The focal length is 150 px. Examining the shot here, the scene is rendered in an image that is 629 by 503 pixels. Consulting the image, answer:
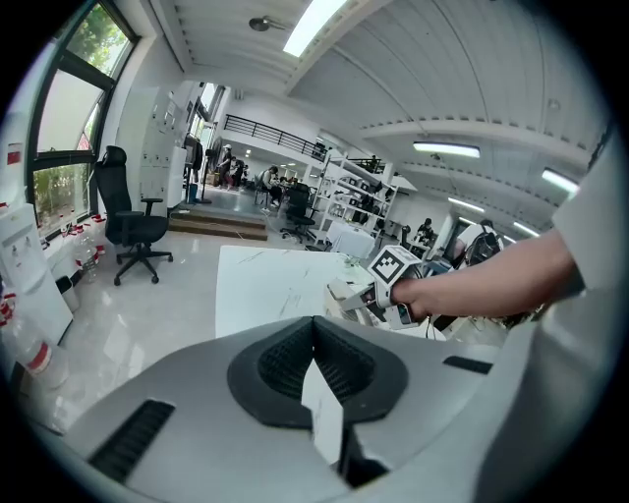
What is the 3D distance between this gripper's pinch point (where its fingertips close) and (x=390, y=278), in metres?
0.21

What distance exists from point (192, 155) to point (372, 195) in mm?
4460

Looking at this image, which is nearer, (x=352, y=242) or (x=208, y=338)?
(x=208, y=338)

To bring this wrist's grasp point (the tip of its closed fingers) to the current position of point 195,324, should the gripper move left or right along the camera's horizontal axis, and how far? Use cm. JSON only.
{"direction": "left", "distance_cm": 88.1}

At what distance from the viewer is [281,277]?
20.09 inches

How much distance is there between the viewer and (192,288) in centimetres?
112.7

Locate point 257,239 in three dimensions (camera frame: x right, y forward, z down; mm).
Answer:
(-992, 2505, -170)

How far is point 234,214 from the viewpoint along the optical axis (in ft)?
8.85

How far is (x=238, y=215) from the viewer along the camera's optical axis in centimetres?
272.6

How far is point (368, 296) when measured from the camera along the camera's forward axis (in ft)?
1.01

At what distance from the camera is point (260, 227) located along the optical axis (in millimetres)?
2769

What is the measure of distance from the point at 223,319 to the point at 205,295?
1.17m

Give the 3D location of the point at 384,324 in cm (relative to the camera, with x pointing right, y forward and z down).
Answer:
(21.0, 38.5, 22.5)

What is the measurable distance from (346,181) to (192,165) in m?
3.62

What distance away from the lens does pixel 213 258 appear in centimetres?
163.8

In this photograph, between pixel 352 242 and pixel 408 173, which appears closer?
pixel 352 242

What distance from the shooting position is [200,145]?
2.75m

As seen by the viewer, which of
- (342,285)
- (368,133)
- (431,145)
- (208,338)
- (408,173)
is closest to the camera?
(342,285)

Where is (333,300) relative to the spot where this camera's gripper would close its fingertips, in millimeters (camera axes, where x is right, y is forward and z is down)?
(46, 275, 85)

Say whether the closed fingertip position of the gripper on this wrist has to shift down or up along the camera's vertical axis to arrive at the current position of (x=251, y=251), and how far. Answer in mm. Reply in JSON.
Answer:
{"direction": "up", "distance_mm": 40}

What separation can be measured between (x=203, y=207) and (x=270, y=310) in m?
3.10

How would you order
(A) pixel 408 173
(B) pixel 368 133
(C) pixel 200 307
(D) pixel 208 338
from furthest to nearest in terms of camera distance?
(A) pixel 408 173 → (B) pixel 368 133 → (C) pixel 200 307 → (D) pixel 208 338

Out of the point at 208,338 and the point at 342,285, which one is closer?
the point at 342,285

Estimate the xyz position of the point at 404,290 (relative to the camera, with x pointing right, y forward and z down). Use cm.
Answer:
(17.4, 25.2, 7.9)

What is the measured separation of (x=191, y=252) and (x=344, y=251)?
221.0cm

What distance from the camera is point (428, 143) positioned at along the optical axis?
72.31 inches

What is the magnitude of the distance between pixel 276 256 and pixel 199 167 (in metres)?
4.25
